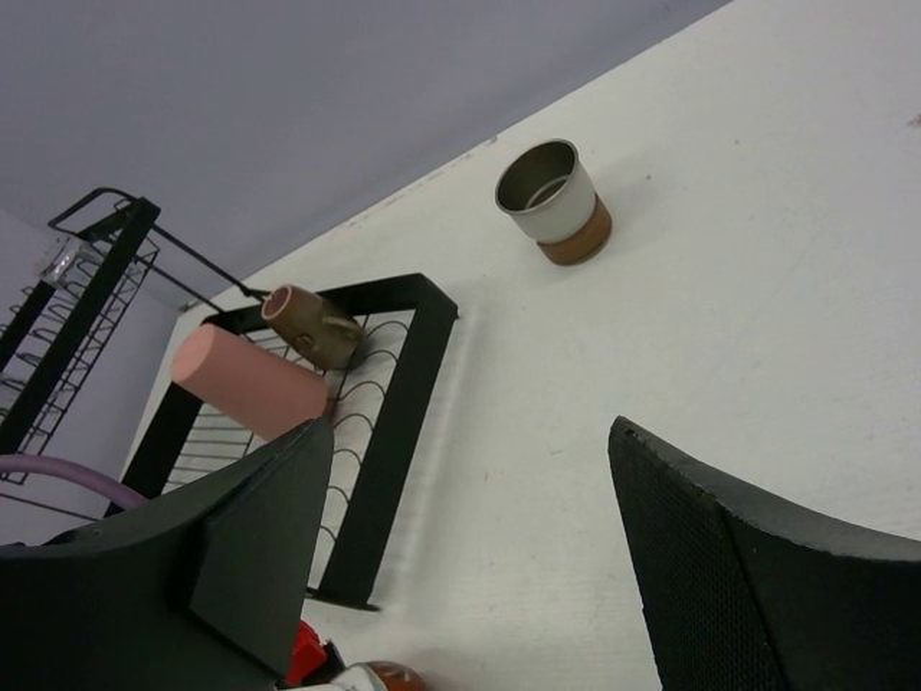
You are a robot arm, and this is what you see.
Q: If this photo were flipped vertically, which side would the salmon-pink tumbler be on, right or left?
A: Left
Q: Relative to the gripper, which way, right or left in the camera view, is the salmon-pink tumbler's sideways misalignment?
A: Left
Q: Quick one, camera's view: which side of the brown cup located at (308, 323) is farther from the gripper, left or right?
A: Left
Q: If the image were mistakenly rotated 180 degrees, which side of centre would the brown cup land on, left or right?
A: Right
